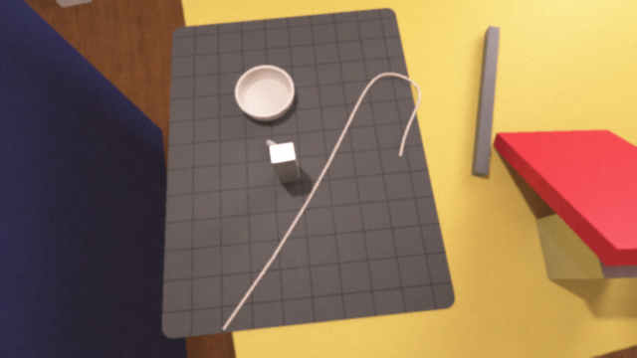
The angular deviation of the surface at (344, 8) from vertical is 87 degrees.
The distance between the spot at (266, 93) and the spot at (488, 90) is 32.4 cm.
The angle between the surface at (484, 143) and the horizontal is 1 degree.
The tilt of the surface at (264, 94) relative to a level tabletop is 0 degrees.
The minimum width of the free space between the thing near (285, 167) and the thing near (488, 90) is 23.6 cm.
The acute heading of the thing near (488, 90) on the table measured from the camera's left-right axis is 77 degrees.
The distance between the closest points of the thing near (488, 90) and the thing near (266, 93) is 26.5 cm.
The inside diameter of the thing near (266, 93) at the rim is 7.7 cm.
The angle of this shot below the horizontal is 73 degrees.
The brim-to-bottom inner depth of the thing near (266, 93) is 2.1 cm.
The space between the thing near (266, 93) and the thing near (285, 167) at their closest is 7.0 cm.
